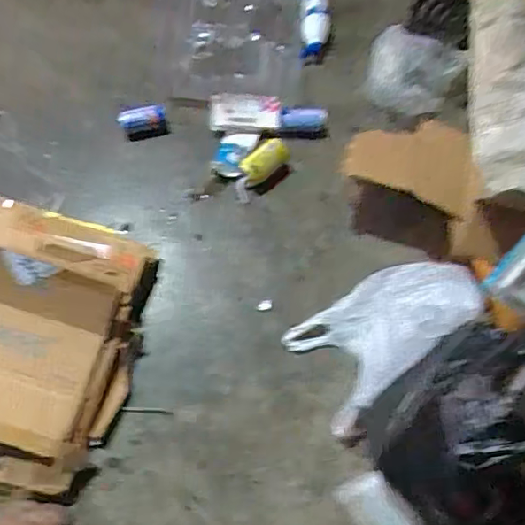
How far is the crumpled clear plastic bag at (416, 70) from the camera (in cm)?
121.9
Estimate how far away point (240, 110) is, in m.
1.246
